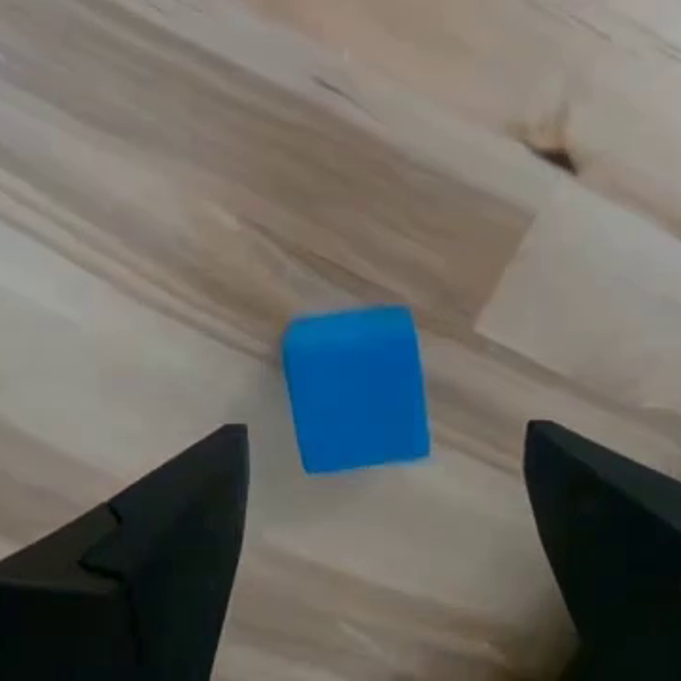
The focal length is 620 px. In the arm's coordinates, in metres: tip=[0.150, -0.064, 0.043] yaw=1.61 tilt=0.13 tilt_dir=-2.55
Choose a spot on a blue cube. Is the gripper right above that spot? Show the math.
Blue cube: at (354, 386)
Going straight down, the gripper lands at: (391, 396)
Error right in the image ~ -0.008 m
Error up in the image ~ 0.002 m
Image right, in the arm's axes = (cos(yaw), sin(yaw)) = (cos(1.61), sin(1.61)) = (-0.039, 0.999)
Image up, in the arm's axes = (-sin(yaw), cos(yaw)) = (-0.999, -0.039)
Move = error right * image right + error up * image up = -0.008 * (-0.039, 0.999) + 0.002 * (-0.999, -0.039) = (-0.002, -0.008) m
New position = tip + move = (0.150, -0.064) + (-0.002, -0.008) = (0.148, -0.072) m
Distance to move = sqrt((-0.002)**2 + (-0.008)**2) = 0.008 m
Lined up (within 0.02 m)? 0.008 < 0.02, so yes
